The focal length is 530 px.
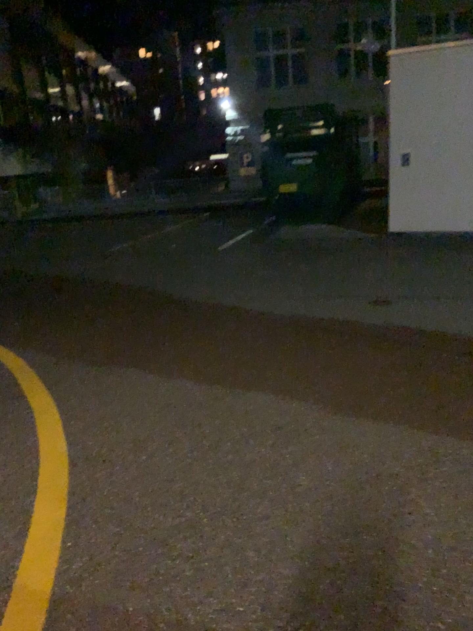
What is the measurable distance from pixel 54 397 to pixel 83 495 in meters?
1.48

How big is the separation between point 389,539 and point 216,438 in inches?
48.4

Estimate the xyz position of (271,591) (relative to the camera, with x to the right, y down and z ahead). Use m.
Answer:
(0.13, 1.04, 1.93)

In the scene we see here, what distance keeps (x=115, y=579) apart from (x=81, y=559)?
217 mm

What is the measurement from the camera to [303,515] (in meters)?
2.35

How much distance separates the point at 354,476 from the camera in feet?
8.64

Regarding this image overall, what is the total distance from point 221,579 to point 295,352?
2.68m

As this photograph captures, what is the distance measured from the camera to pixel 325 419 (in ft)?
10.8

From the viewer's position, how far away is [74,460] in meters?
2.97

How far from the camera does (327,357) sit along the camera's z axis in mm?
4371

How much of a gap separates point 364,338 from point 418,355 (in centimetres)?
63

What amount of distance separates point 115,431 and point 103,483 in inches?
23.5

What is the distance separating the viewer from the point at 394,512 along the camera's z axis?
2.32m

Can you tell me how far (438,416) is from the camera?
3207 mm

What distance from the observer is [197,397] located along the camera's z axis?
3734mm

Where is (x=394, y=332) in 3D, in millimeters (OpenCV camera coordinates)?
(1468, 224, 4859)

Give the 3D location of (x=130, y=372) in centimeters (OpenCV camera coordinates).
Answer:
(-86, 52, 431)

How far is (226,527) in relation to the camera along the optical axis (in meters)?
2.30

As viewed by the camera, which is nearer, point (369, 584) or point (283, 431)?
point (369, 584)
